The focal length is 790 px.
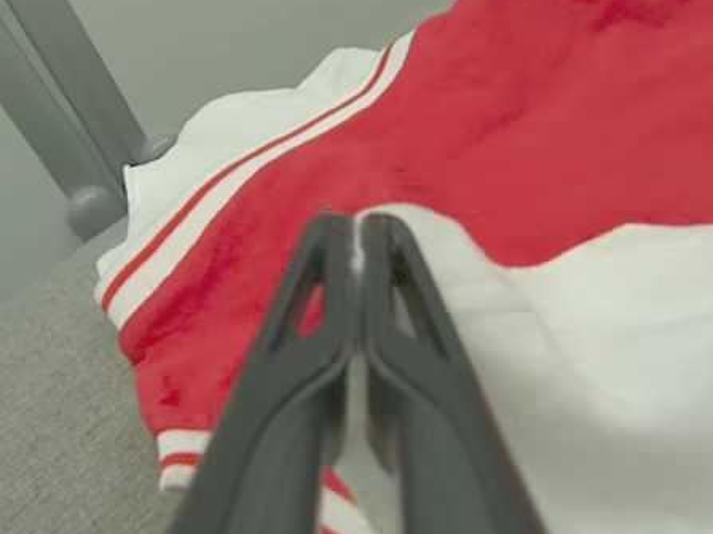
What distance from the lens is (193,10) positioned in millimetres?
586

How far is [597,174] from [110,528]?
0.153 meters

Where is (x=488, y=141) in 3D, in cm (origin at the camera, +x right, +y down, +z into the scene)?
(4.2, -4.0, 24.7)

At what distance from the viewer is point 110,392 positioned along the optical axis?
22.0 centimetres

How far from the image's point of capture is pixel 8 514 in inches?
7.87

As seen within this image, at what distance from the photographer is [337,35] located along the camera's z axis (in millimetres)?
673

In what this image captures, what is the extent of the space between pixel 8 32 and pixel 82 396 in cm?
38.2

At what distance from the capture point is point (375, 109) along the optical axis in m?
0.274

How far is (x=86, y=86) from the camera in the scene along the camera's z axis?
22.02 inches

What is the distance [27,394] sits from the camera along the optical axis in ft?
0.773

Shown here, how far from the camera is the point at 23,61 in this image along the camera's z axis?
52.3 centimetres

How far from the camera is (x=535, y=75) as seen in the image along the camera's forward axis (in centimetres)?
26.4

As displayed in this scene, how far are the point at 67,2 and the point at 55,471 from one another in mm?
419

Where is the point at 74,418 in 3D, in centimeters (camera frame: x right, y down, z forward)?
(-7.8, 4.2, 21.8)

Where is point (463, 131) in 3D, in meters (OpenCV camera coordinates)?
(0.035, -0.044, 0.252)
